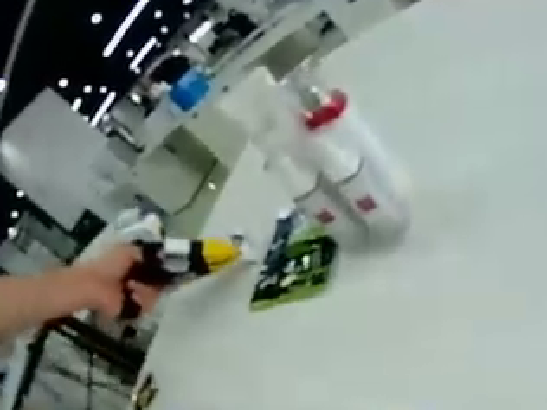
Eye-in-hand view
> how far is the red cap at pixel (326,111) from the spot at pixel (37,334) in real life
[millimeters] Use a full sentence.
The segment joining the spot at pixel (37,334) and the red cap at pixel (326,111) has a length of 582 mm.
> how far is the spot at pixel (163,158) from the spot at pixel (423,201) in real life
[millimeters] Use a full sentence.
The segment joining the spot at pixel (423,201) and the spot at pixel (163,158) has a length of 3670 mm.
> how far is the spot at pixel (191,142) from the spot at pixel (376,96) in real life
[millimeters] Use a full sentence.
The segment joining the spot at pixel (376,96) and the spot at pixel (191,142) has a length of 3525 mm.
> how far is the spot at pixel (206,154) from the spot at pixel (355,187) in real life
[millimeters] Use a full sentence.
The segment joining the spot at pixel (355,187) and the spot at pixel (206,154) has a length of 3804 mm.
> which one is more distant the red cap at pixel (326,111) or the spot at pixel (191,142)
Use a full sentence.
Looking at the red cap at pixel (326,111) and the spot at pixel (191,142), the one further back is the spot at pixel (191,142).
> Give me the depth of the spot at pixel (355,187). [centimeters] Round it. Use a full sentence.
The spot at pixel (355,187) lies at roughly 28 cm from the camera.
